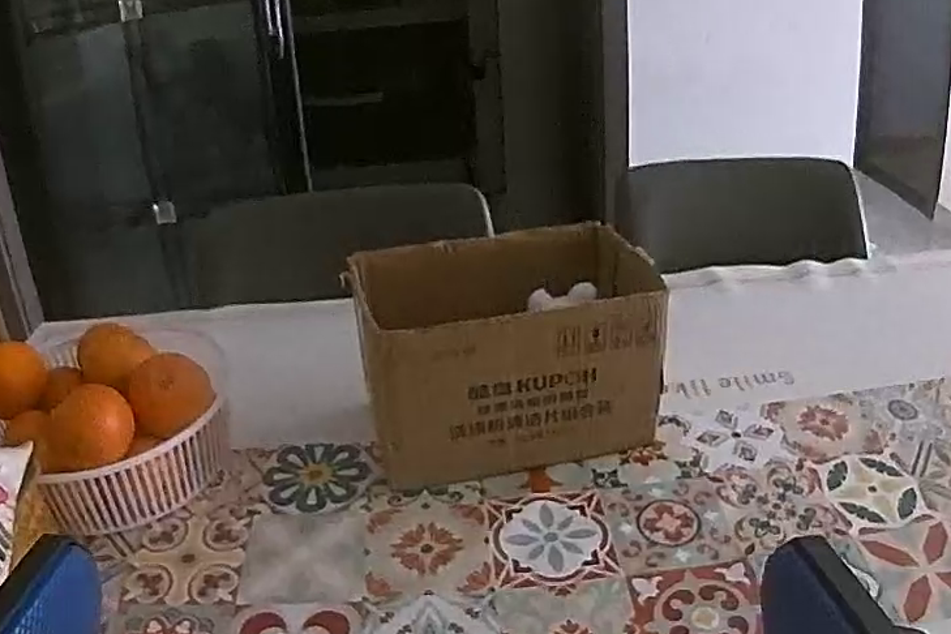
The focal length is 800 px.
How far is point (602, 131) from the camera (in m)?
1.752
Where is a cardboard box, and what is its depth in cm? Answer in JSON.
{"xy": [479, 384], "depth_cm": 60.2}
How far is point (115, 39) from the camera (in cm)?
169.1
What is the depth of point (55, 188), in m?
1.846
